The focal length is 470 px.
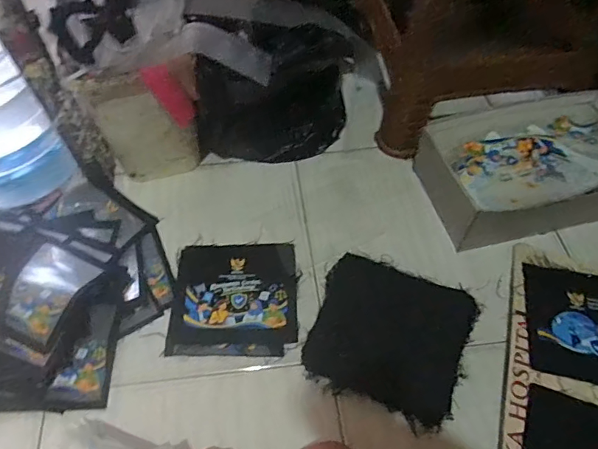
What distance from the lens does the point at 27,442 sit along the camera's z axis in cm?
56.8

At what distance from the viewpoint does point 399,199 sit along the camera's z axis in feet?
2.54

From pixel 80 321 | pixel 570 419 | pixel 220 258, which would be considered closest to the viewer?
pixel 570 419

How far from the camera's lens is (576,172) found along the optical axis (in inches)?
28.20

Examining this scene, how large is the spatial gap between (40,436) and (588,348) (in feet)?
2.33

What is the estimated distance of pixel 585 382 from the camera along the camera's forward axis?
23.20 inches

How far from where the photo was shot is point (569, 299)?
0.65 m

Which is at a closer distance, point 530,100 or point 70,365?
point 70,365

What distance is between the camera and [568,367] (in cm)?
61.6

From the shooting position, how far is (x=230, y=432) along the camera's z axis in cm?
57.6

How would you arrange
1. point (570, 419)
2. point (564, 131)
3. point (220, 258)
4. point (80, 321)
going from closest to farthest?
1. point (570, 419)
2. point (80, 321)
3. point (220, 258)
4. point (564, 131)

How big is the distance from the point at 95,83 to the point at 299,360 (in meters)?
0.46

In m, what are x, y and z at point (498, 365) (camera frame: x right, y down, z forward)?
(0.253, 0.182, 0.607)

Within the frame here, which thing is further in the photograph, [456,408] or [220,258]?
[220,258]

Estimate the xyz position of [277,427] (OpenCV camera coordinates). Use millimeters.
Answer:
(-28, 261, 586)

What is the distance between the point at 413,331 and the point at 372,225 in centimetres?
19.4

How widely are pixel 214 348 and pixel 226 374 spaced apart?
0.04m

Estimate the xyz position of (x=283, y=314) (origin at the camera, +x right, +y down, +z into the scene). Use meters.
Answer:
(-0.024, 0.132, 0.670)

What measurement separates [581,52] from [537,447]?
1.958ft

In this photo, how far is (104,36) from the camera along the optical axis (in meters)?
0.61

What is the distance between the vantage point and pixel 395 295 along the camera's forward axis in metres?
0.64

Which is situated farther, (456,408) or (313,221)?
(313,221)

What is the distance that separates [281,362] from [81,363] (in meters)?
0.27
